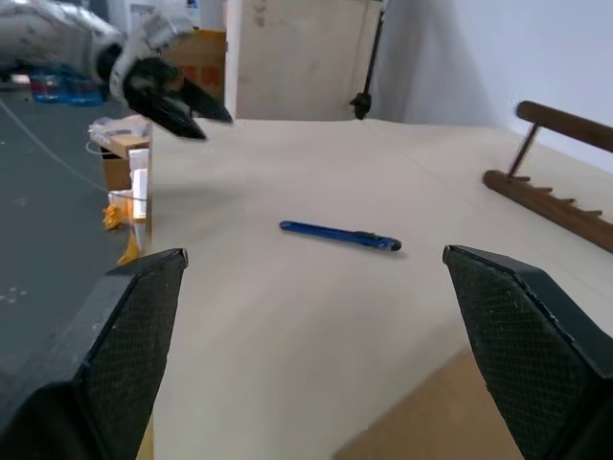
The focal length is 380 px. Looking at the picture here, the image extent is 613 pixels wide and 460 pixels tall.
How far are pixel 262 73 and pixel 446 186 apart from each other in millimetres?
673

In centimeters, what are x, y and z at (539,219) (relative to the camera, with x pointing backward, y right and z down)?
(-47.7, 30.4, -0.8)

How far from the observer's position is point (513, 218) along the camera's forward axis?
1.539 feet

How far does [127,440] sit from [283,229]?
12.59 inches

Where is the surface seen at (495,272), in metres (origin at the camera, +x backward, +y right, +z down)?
(-0.080, 0.041, 0.010)

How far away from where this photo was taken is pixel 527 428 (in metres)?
0.068

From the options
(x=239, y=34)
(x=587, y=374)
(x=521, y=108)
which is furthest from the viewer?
(x=239, y=34)

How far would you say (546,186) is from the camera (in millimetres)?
570

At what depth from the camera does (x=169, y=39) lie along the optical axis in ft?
1.204

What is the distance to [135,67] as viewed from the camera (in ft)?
1.233

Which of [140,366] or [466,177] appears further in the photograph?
[466,177]

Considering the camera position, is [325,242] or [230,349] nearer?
[230,349]

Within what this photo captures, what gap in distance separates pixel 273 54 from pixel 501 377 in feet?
3.442

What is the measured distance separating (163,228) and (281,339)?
0.172m

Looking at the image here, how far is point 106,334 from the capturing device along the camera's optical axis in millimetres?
61

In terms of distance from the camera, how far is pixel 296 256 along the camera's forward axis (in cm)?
34.8

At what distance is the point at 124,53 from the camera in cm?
37.4

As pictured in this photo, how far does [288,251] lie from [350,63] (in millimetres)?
893

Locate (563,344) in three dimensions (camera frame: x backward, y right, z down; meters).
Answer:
(-0.061, 0.043, 0.019)

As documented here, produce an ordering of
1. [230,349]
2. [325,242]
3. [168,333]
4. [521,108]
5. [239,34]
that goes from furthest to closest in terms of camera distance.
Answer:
1. [239,34]
2. [521,108]
3. [325,242]
4. [230,349]
5. [168,333]

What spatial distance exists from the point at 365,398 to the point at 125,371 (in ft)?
0.627

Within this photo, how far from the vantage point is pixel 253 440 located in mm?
198

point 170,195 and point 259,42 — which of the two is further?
point 259,42
